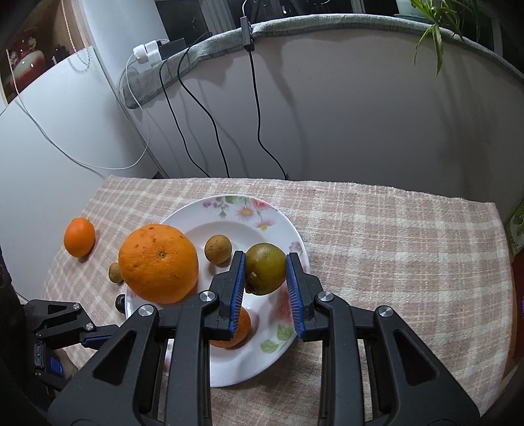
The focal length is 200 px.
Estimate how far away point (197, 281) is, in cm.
18.0
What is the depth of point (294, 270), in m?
0.102
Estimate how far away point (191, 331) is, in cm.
5.8
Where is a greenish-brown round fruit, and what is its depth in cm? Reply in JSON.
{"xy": [264, 268], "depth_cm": 11.6}
